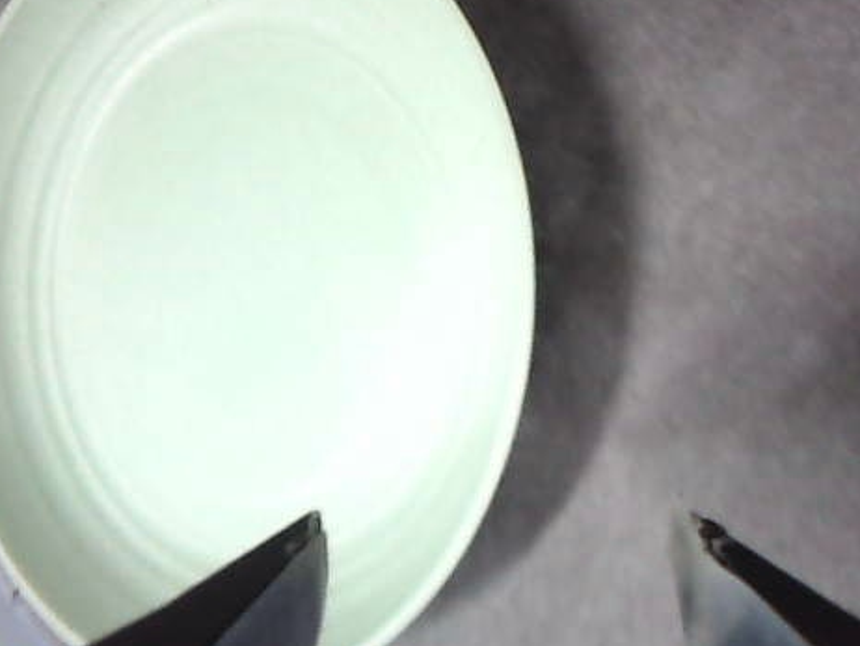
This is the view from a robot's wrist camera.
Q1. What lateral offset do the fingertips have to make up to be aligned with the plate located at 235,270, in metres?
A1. 0.077 m left

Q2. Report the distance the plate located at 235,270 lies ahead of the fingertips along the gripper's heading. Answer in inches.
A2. ~5.0 in

